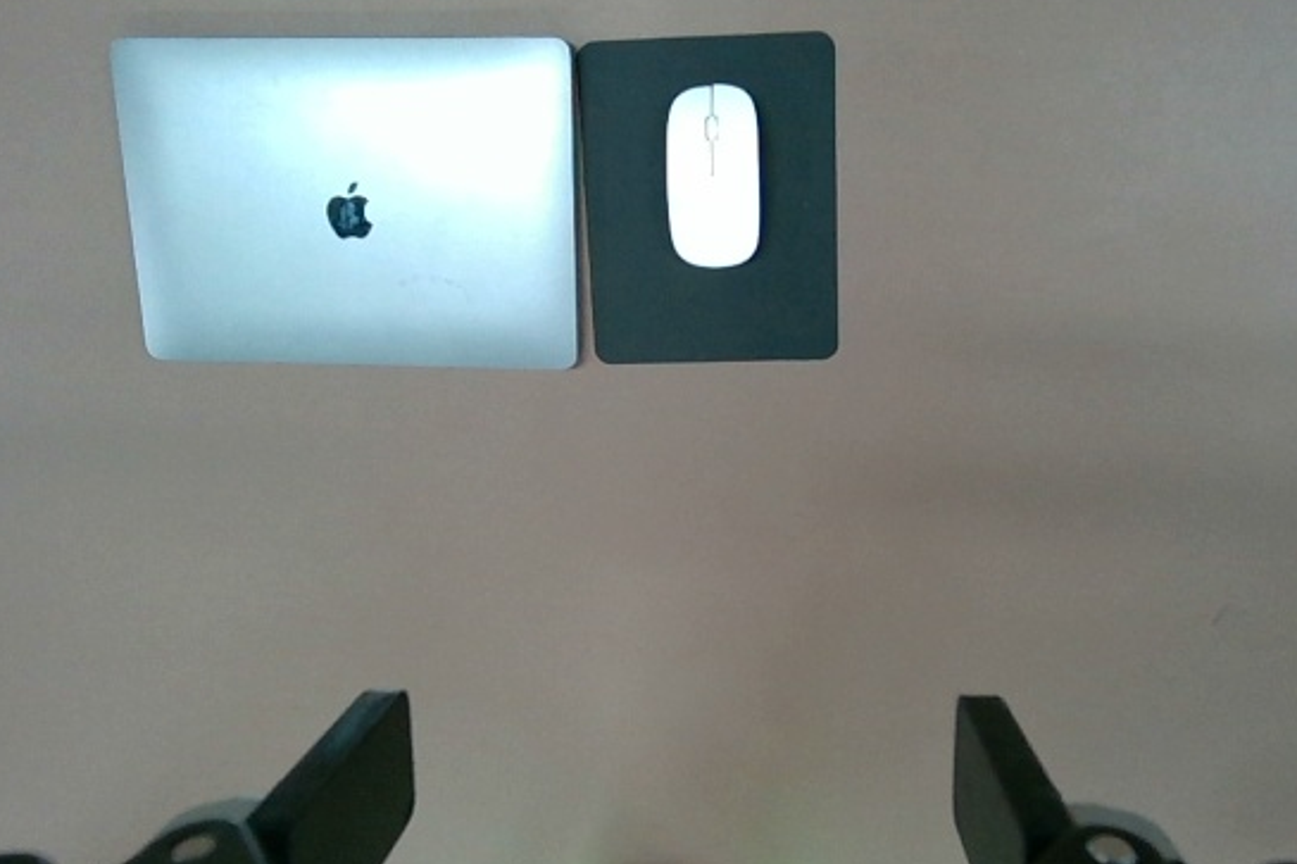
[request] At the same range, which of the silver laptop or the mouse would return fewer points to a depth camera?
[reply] the mouse
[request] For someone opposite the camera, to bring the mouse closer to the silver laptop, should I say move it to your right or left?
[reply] right
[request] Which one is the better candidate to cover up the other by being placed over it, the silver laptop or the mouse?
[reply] the silver laptop
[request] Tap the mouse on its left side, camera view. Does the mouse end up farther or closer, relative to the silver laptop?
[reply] farther
